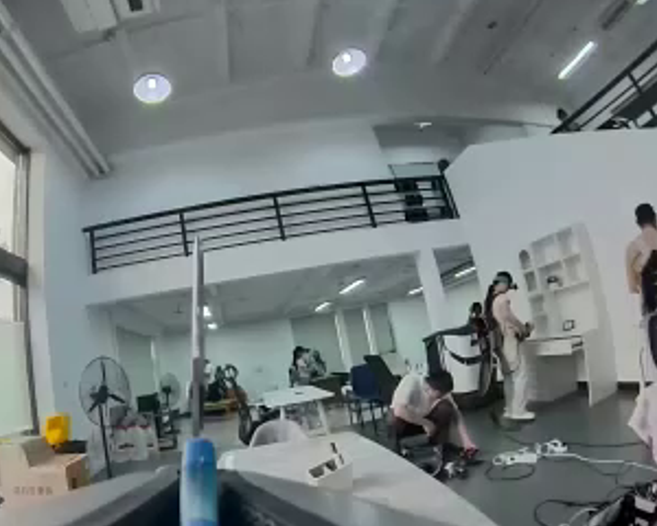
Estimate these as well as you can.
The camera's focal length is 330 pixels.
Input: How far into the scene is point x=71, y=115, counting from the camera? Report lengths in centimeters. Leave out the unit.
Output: 320.3
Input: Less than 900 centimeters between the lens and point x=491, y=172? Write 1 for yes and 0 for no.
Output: 1
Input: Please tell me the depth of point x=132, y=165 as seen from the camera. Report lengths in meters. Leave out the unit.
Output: 4.652
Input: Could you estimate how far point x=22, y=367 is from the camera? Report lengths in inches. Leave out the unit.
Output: 91.4
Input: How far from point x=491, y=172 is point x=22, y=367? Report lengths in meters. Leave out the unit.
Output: 6.268
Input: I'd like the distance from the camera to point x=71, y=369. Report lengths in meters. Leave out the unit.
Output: 2.902
